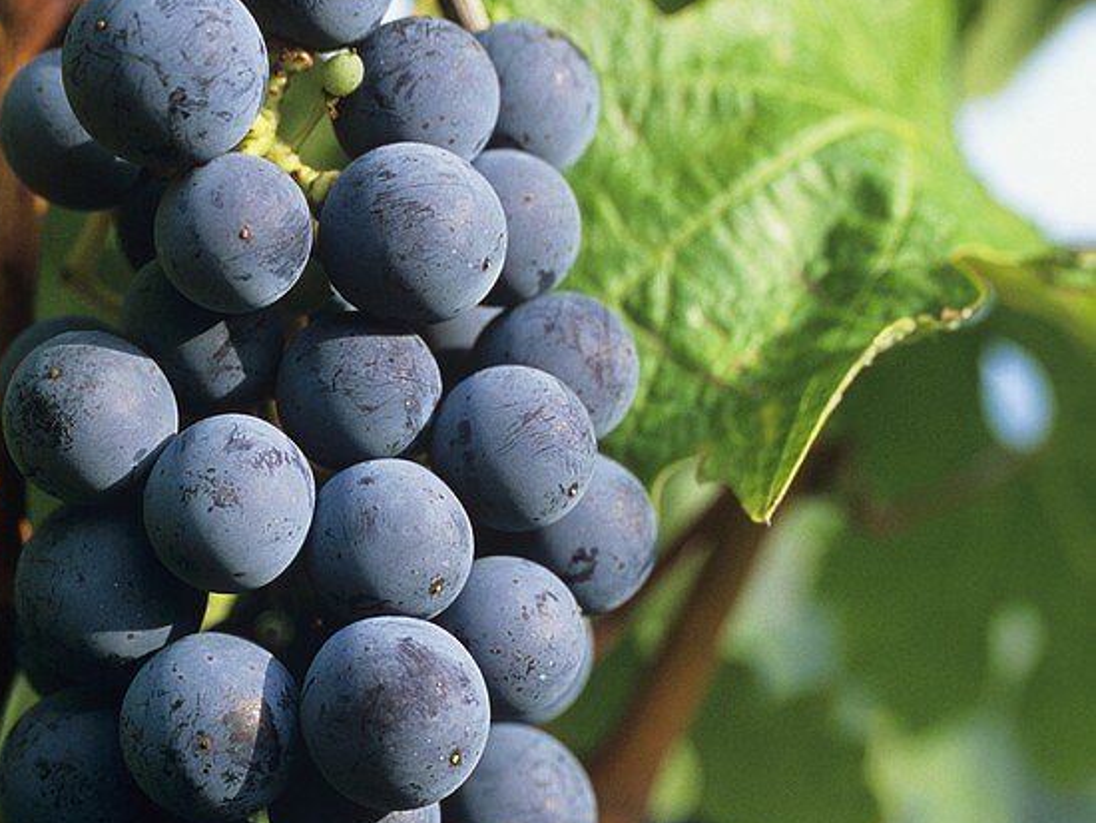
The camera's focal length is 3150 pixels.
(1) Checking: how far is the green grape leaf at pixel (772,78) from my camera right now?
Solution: About 287 mm.
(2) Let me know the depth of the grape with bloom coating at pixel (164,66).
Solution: 218 mm or so.
